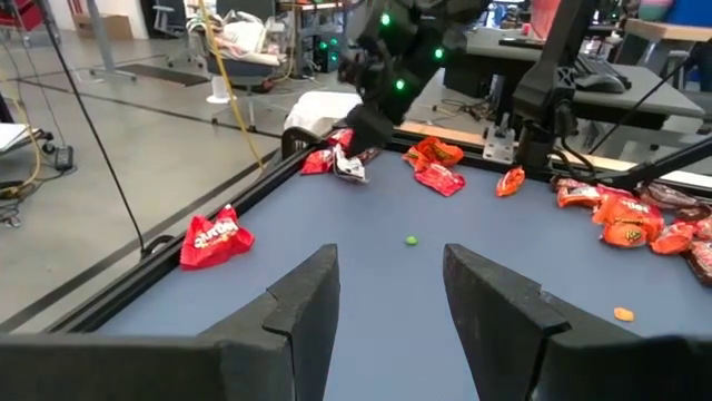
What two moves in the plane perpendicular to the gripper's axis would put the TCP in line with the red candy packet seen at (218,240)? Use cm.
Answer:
You'd move 16.5 centimeters to the left and 11.6 centimeters down.
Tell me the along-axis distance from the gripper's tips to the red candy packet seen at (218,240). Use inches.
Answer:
Estimated 10.2 inches.
